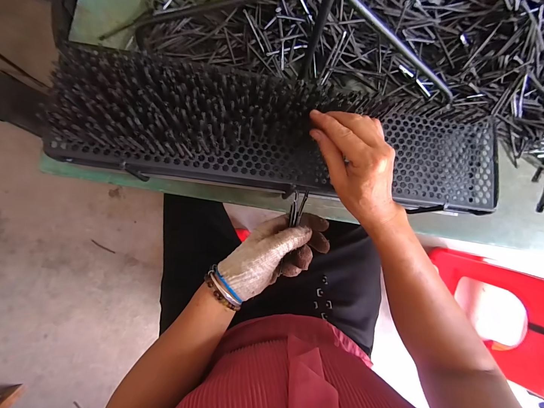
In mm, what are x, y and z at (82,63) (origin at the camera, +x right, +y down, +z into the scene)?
(-214, -159, 275)

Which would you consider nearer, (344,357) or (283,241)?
(283,241)

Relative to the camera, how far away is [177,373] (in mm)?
289

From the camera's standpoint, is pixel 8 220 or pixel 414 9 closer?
pixel 414 9

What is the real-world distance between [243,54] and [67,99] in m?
0.26

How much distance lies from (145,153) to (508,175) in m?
0.61

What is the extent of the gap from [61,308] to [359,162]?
117.3 centimetres

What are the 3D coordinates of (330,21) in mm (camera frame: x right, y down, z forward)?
(89, -280, 373)

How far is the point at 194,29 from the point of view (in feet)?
1.31

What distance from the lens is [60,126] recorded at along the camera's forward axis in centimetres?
26.9

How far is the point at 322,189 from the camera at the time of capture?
1.039ft

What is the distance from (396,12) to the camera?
36.2 centimetres

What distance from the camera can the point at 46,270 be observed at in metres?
0.87

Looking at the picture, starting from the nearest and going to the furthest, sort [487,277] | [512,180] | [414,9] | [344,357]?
[344,357], [414,9], [512,180], [487,277]

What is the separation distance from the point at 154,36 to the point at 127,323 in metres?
0.98

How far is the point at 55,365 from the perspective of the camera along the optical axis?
3.000 feet

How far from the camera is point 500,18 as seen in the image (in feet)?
1.19

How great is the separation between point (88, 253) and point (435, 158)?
1.13 metres

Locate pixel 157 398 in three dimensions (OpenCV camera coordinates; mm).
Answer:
(-133, 224, 280)

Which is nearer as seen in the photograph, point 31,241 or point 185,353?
point 185,353

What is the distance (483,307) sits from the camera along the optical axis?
3.649ft

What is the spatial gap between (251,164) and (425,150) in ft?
0.80

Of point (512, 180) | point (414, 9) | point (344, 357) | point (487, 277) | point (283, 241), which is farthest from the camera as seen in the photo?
point (487, 277)
